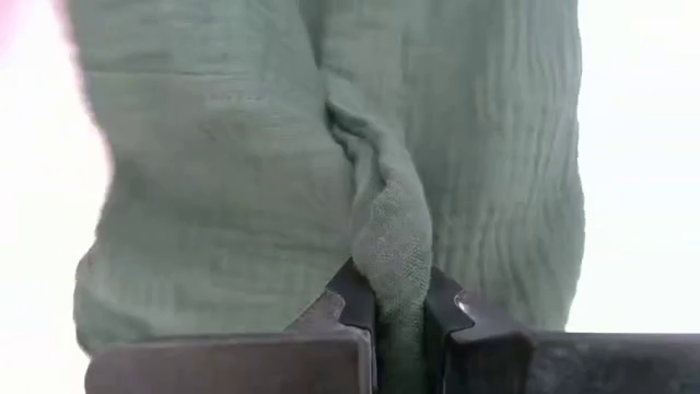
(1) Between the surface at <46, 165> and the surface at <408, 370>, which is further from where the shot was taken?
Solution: The surface at <46, 165>
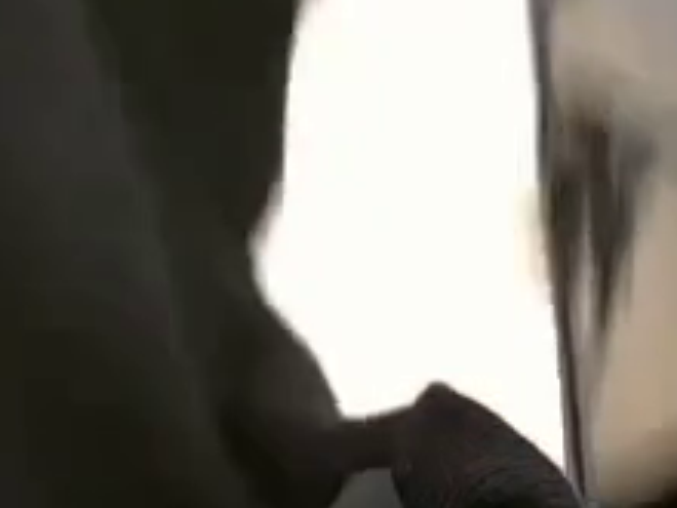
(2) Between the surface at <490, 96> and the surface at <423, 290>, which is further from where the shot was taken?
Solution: The surface at <490, 96>
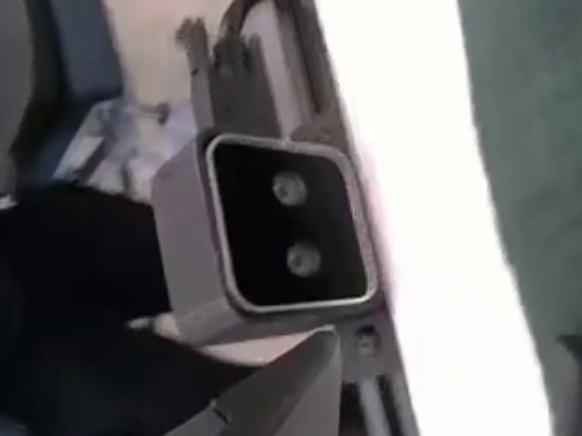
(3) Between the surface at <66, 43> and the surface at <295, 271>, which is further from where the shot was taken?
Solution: The surface at <66, 43>
